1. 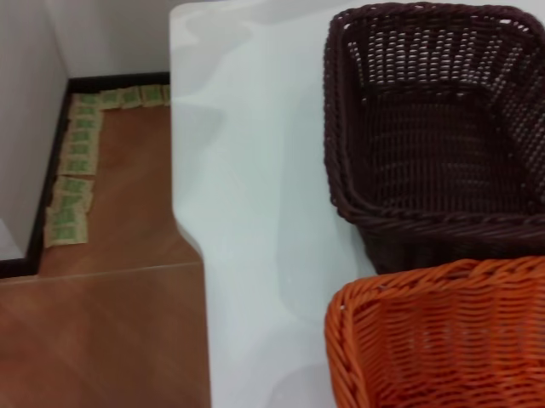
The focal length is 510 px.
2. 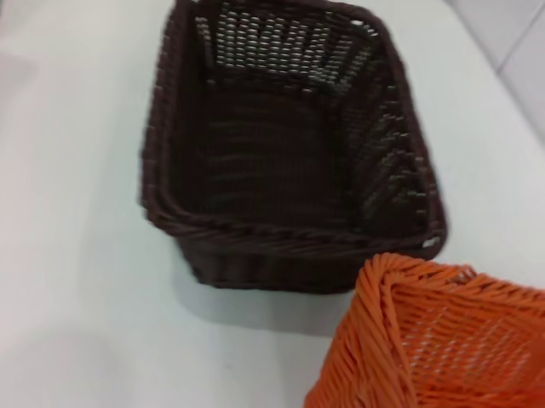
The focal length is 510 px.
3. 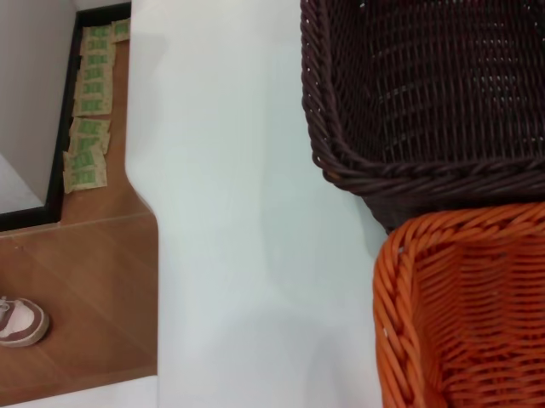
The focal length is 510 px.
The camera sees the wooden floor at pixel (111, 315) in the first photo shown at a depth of 125.3cm.
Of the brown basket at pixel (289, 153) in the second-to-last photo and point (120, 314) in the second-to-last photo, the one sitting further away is the brown basket at pixel (289, 153) in the second-to-last photo.
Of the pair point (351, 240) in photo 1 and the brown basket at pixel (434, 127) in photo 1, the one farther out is the brown basket at pixel (434, 127) in photo 1.
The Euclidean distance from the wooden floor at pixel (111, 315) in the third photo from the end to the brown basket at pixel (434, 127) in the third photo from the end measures 98.7cm.
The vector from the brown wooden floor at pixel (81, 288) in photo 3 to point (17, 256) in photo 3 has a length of 20.3cm.
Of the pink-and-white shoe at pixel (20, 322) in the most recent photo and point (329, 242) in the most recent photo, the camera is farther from the pink-and-white shoe at pixel (20, 322) in the most recent photo.
